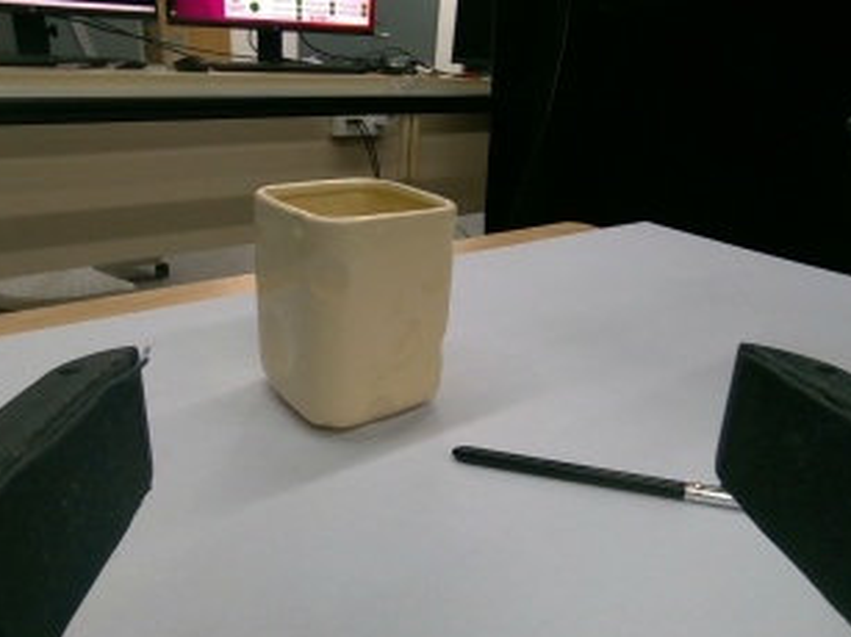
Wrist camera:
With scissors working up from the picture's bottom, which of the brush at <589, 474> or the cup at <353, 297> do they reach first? the brush
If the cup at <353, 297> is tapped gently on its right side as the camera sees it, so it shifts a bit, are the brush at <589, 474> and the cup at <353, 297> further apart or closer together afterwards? further apart
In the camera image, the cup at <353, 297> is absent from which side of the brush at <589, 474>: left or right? right
